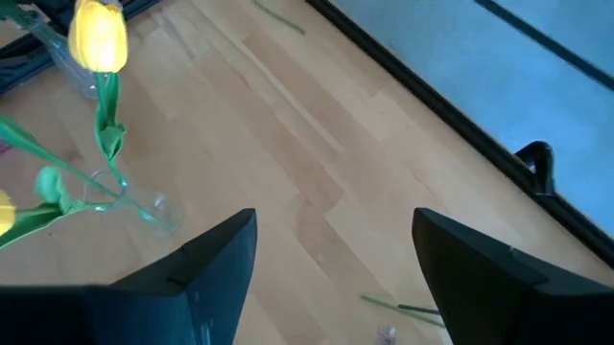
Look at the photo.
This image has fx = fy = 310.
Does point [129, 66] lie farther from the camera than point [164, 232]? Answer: yes
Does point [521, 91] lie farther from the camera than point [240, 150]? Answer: yes
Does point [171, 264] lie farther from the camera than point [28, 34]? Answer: no
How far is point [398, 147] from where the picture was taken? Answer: ~47.1 cm
